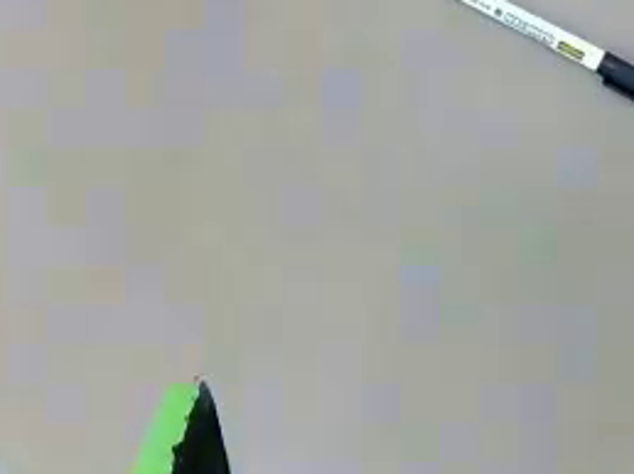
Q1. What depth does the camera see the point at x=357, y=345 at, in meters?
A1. 0.495

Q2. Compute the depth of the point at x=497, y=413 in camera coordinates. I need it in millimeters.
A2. 478

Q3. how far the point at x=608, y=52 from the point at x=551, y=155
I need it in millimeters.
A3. 62

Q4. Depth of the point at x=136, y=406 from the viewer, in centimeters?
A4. 54.8

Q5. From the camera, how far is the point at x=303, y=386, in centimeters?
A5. 51.0

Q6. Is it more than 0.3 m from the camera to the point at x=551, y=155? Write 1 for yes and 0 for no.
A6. 1

